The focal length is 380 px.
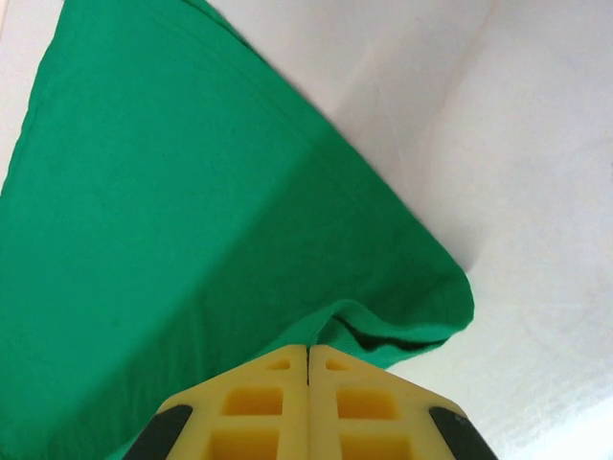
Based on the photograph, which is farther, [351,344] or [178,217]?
[178,217]

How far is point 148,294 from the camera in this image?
0.293 m

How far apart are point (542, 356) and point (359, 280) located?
0.292 ft

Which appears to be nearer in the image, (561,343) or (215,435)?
(215,435)

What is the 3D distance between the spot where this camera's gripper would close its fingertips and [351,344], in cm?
7.6

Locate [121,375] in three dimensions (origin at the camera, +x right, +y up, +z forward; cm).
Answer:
(-16.0, -12.6, 32.5)

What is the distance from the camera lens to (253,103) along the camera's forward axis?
225 mm

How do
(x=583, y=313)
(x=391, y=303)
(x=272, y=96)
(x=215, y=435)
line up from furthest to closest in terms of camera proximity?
(x=272, y=96) > (x=391, y=303) > (x=583, y=313) > (x=215, y=435)

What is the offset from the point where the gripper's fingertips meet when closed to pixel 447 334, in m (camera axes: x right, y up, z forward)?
(0.064, -0.014, 0.076)

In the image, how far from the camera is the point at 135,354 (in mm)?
311

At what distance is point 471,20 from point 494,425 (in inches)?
7.34

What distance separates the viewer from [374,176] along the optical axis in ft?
0.633

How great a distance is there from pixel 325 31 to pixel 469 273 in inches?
5.67

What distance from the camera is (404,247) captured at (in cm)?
18.8

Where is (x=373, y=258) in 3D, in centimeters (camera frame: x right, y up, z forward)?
(3.6, -1.5, 19.7)

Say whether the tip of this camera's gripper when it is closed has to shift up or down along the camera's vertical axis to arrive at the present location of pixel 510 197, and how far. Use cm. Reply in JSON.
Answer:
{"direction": "up", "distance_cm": 4.8}

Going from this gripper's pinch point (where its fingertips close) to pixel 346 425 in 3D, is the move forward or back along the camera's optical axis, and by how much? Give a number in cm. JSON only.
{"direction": "back", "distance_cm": 3.4}

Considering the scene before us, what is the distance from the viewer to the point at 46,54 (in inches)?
12.98

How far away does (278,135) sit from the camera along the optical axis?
21.9 centimetres

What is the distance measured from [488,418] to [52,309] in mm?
390

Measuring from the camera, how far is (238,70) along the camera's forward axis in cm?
22.8

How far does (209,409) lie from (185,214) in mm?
215

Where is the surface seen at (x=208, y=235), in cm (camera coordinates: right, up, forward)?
(-6.5, -0.4, 25.5)

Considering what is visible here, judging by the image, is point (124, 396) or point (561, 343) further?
point (124, 396)

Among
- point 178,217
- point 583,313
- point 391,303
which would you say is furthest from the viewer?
point 178,217

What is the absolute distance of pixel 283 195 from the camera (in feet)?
0.727

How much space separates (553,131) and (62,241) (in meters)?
0.384
